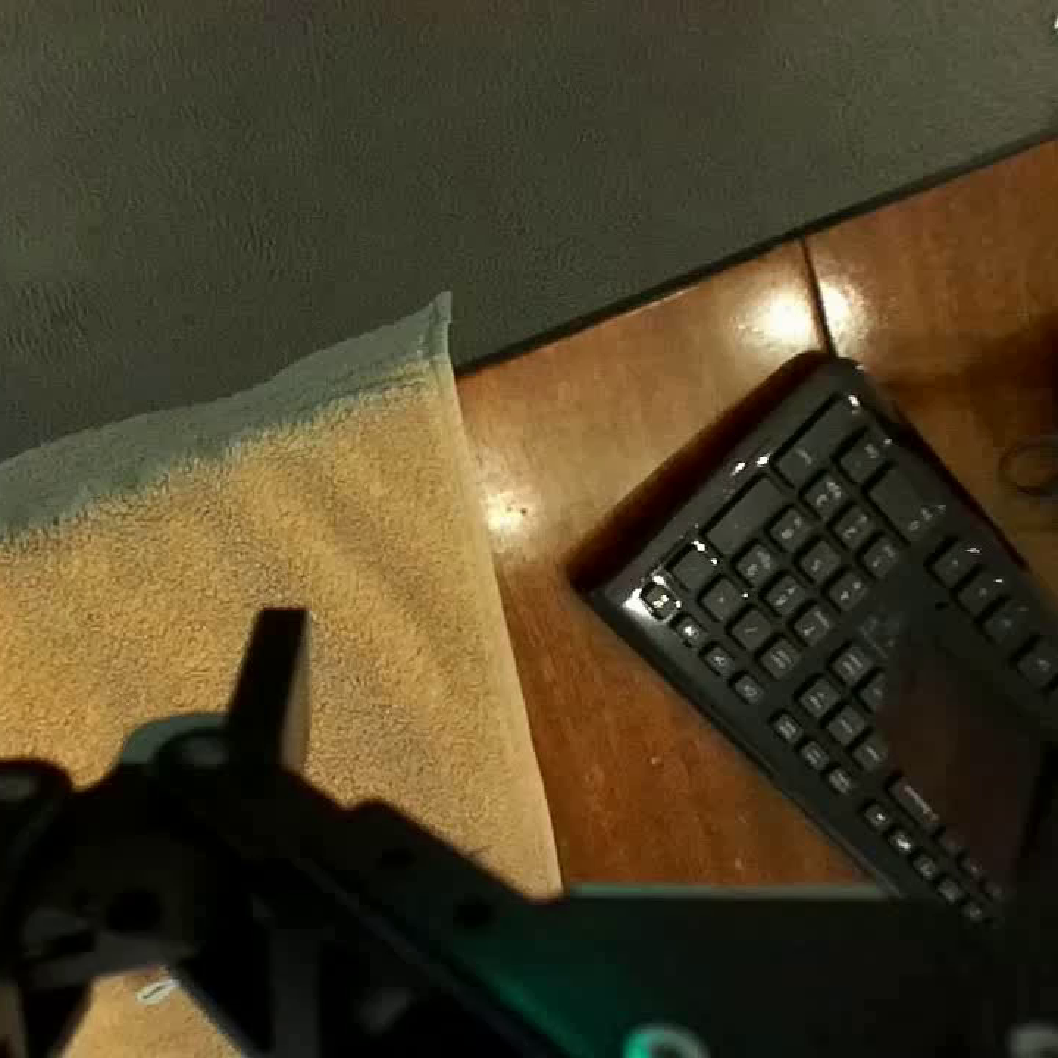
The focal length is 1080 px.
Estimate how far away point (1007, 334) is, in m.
0.43
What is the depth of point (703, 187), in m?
1.15
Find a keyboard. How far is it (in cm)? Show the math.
Location: (829, 541)
Endpoints: (768, 776), (1006, 540)
Span in pixels = sqrt((1006 - 768)^2 + (776 - 540)^2) = 335 px
Real span: about 13.6 cm
Depth = focal length * real span / span in pixels = 1080 * 13.6 / 335 = 43.8 cm
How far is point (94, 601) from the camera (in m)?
0.41
